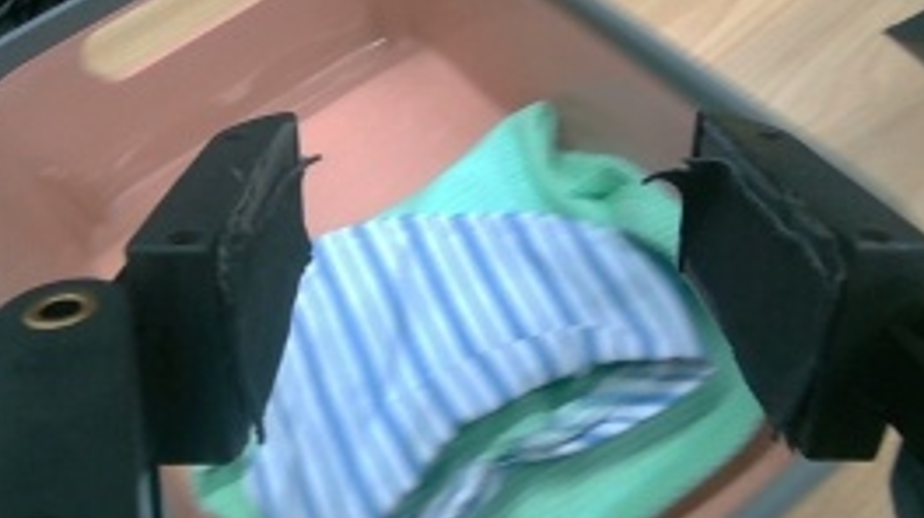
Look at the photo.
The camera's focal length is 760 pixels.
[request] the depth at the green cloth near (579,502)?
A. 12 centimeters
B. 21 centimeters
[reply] B
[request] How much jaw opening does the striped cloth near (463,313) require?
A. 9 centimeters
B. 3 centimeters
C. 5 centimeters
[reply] A
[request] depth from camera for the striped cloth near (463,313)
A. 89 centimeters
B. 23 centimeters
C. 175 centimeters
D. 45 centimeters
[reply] B
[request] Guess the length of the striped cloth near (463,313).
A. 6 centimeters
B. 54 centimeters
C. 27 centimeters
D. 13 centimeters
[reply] D
